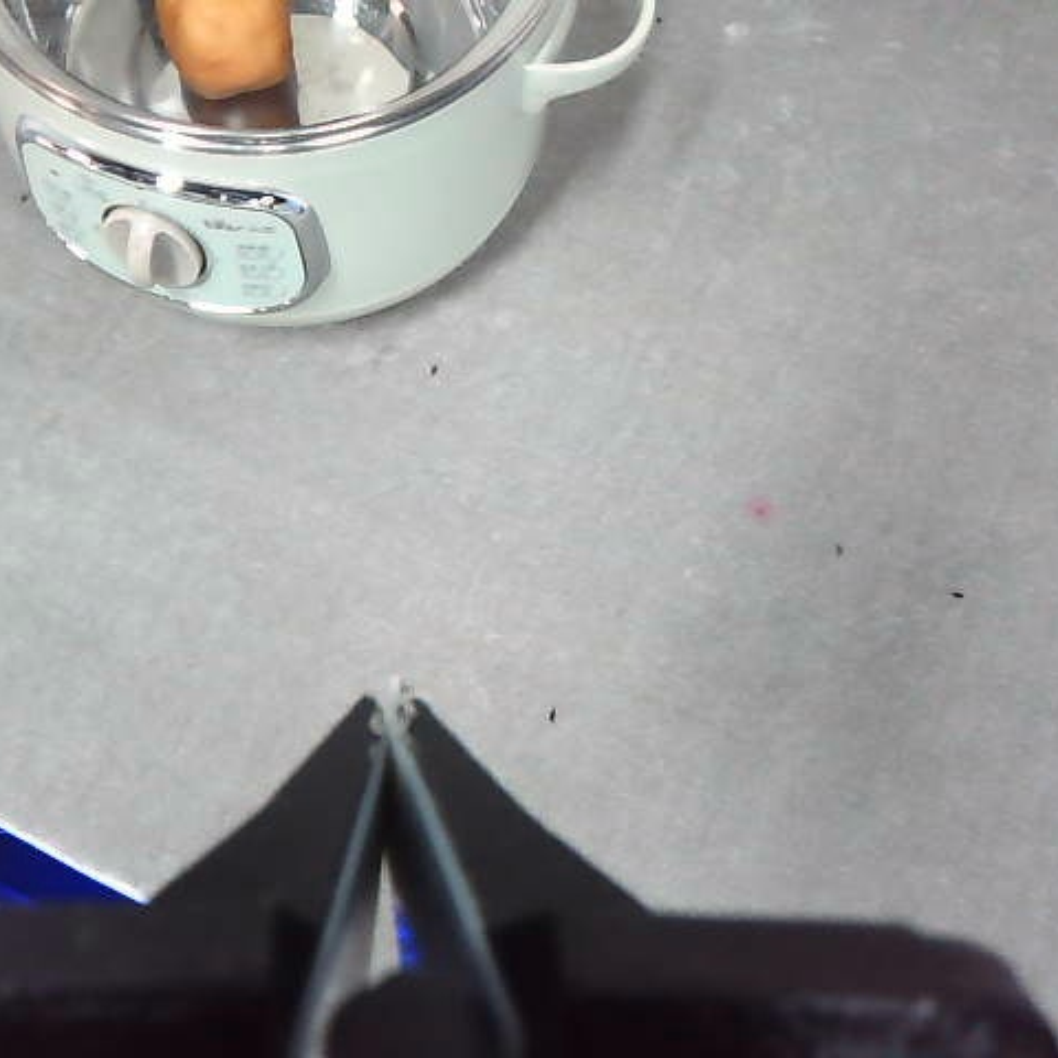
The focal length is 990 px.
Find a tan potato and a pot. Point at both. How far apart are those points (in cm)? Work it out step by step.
Tan potato: pixel (232, 45), depth ≈ 40.2 cm
Pot: pixel (316, 199), depth ≈ 35.6 cm
Difference in the image plane ≈ 8.5 cm
Depth difference = 40.2 - 35.6 = 4.6 cm
Distance = √(difference in the image plane² + depth difference²) = √(8.5² + 4.6²) = 9.7 cm
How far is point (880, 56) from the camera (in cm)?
52.3
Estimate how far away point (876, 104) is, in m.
0.51
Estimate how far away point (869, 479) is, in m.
0.45
